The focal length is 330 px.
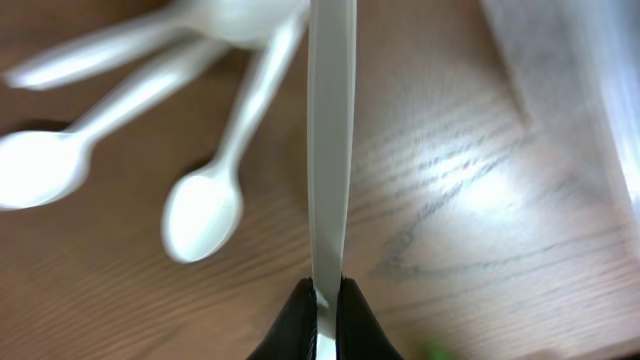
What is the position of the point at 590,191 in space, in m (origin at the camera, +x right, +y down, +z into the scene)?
(0.148, 0.006, 0.178)

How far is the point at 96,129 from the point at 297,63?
115 millimetres

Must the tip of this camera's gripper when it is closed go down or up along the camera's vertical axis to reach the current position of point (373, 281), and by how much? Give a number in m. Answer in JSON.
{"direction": "down", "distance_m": 0.033}

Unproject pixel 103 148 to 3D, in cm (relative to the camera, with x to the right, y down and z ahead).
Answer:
(-12.3, -1.8, 18.0)

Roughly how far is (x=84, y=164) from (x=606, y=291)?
333 mm

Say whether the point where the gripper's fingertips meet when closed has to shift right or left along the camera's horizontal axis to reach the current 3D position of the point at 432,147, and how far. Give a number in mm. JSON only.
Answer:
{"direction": "right", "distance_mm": 59}

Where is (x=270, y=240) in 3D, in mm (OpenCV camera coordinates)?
(-33, 37, 203)

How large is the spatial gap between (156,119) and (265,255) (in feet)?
0.34

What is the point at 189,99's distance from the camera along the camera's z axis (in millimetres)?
165

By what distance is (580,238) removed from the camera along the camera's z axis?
0.19 metres

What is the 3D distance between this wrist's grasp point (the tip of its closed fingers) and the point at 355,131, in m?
0.10

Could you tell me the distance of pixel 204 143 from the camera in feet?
0.58

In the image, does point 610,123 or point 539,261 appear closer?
point 610,123

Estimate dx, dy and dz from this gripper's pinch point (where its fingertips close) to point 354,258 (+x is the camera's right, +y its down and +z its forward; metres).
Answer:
(0.021, 0.016, 0.112)

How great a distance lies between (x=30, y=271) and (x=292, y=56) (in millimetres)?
239

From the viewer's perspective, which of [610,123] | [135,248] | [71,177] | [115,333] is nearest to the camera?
[610,123]

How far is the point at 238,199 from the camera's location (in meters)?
0.18

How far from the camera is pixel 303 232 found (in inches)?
7.84

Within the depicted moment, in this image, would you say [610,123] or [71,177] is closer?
[610,123]

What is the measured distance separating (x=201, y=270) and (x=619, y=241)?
0.857 ft

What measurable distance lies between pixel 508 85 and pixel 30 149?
0.818 feet

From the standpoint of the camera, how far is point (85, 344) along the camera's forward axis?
0.855 feet

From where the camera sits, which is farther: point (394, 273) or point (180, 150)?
point (394, 273)

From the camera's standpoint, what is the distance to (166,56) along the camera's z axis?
15.6 centimetres

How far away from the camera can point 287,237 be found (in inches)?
7.94

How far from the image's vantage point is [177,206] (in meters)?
0.18

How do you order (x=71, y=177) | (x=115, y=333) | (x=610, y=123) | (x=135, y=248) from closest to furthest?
1. (x=610, y=123)
2. (x=71, y=177)
3. (x=135, y=248)
4. (x=115, y=333)
